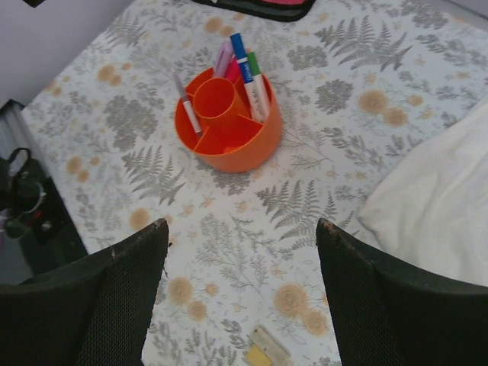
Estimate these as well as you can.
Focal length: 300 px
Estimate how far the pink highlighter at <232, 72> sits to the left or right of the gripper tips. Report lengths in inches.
Left 0.6 in.
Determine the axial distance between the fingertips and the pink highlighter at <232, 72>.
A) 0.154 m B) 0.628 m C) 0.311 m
C)
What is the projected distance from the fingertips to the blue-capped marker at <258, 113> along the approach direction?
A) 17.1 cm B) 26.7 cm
B)
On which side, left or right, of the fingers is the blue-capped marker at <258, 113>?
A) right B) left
A)
